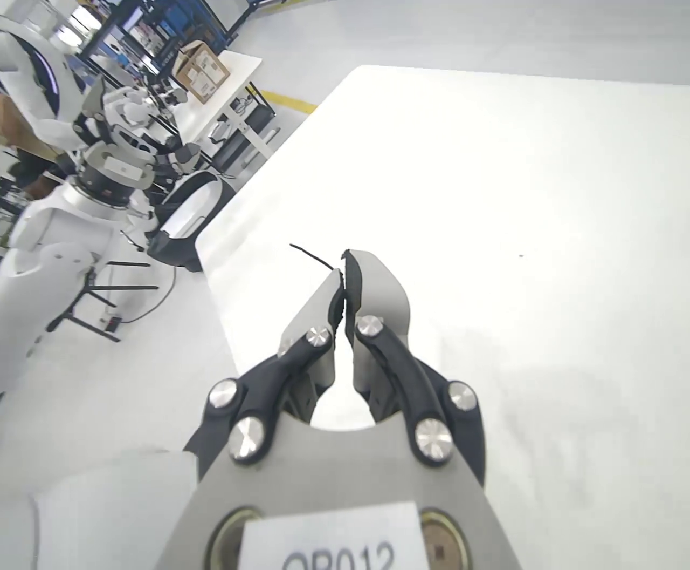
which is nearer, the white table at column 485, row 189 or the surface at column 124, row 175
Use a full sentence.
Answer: Depth-wise, of the white table at column 485, row 189 and the surface at column 124, row 175, the nearer is the white table at column 485, row 189.
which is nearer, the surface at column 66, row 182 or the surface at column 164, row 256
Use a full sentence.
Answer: Depth-wise, of the surface at column 66, row 182 and the surface at column 164, row 256, the nearer is the surface at column 66, row 182.
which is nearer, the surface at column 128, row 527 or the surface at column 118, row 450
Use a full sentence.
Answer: Depth-wise, of the surface at column 128, row 527 and the surface at column 118, row 450, the nearer is the surface at column 128, row 527.
